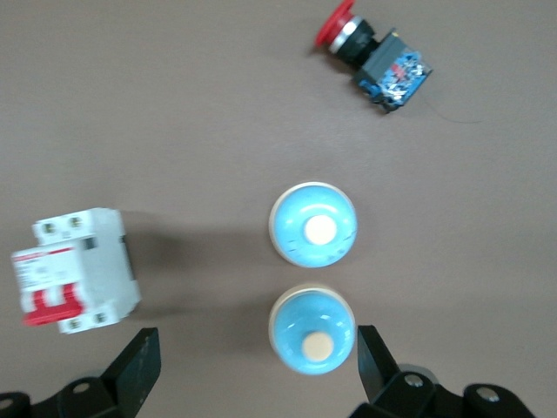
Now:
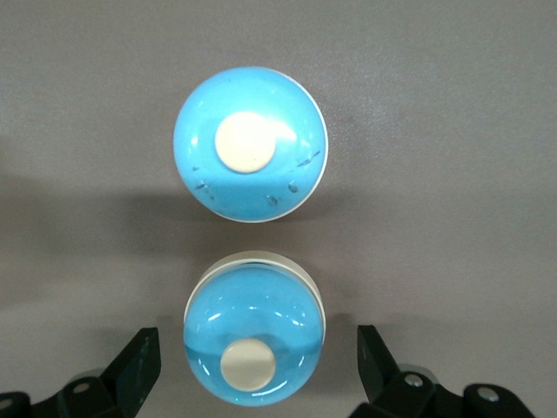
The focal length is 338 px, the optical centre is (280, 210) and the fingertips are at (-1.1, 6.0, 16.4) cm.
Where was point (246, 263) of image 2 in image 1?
[310, 291]
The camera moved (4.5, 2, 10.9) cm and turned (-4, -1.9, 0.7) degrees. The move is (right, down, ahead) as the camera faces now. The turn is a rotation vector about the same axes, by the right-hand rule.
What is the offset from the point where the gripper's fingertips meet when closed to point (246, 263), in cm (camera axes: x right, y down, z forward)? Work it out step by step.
Same point in image 1: (310, 291)
Lens distortion: small
Corrected for the turn = (310, 291) rotated by (4, 1.9, -0.7) degrees = (322, 266)
Disparity in x = 322 − 246 = 76 px
Pixels from centre = 322 − 280 = 42 px
Depth = (focal length × move right − pixels from centre × move ahead) ÷ disparity = (338 × 4.5 − 42 × 10.9) ÷ 76 = (1521 − 457.8) ÷ 76 = 1063.2 ÷ 76 = 14.0 cm
Right of the camera = (x − centre x) × depth ÷ focal length = (246 − 280) × 14.0 ÷ 338 = -1.4 cm
Down from the camera = (y − centre y) × depth ÷ focal length = (263 − 210) × 14.0 ÷ 338 = 2.2 cm
Offset = (right, down, depth) − fingertips = (-1.4, 2.2, 14.0) − (-1.1, 6.0, 16.4) = (-0.3, -3.8, -2.4) cm
If I closed now, would that point be between the fingertips? no
